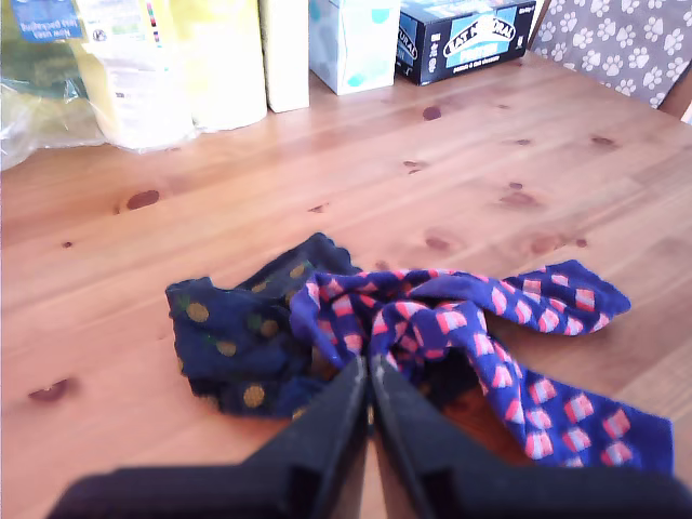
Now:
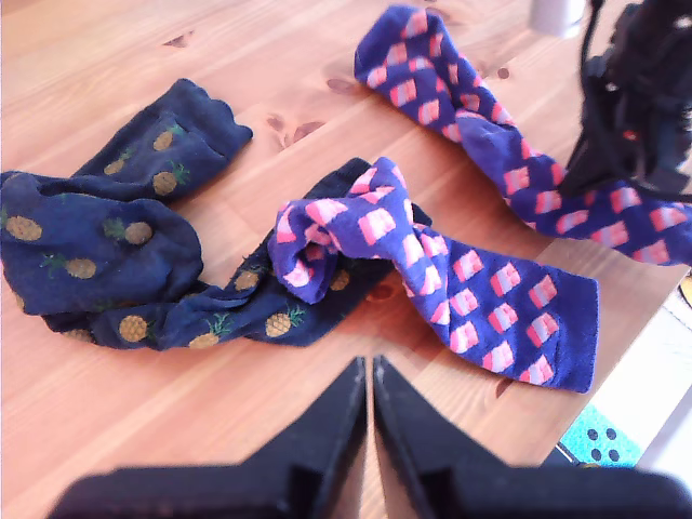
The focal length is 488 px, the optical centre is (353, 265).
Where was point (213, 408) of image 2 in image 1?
hidden
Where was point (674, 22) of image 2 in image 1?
out of view
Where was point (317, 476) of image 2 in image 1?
on the gripper
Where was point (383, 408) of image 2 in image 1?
on the gripper
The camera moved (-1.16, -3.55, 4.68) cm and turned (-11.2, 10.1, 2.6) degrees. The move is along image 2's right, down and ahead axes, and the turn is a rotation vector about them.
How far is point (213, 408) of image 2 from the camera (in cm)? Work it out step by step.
In image 1: hidden, so can't triangulate
Depth by eye: about 28.0 cm
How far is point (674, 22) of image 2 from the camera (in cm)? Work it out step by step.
In image 1: out of view, so can't triangulate
Depth by eye: about 23.7 cm
